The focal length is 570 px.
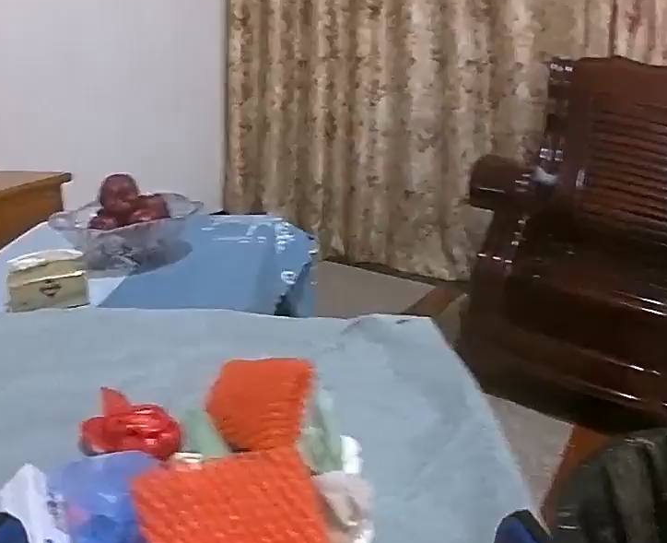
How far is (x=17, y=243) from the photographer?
1070 mm

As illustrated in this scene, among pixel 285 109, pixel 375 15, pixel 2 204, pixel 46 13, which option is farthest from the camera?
pixel 285 109

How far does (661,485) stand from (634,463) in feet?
0.159

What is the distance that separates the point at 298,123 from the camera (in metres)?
2.572

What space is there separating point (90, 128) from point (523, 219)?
1.602 meters

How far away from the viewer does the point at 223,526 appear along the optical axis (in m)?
0.276

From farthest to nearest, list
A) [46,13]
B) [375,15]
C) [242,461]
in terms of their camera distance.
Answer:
1. [375,15]
2. [46,13]
3. [242,461]

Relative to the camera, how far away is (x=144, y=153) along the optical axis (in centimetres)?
231.5

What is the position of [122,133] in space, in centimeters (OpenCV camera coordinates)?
(-84.6, -59.3, 218.1)

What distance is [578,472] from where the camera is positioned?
0.393 meters

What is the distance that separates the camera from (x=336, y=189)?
100.66 inches

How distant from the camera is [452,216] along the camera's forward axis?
235.5 cm

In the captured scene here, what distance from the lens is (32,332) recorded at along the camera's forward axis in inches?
25.27

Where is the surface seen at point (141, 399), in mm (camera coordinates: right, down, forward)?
(-186, 122, 520)

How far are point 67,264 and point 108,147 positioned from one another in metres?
1.560

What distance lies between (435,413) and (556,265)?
45.11 inches

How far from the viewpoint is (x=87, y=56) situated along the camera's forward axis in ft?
6.383

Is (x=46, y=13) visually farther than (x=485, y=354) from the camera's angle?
Yes

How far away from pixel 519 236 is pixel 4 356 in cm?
125.8

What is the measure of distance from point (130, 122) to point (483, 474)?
2196 mm

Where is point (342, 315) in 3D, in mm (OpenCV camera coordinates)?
(31, 156, 2018)

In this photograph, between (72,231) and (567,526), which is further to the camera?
(72,231)

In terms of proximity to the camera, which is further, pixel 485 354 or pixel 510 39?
pixel 510 39
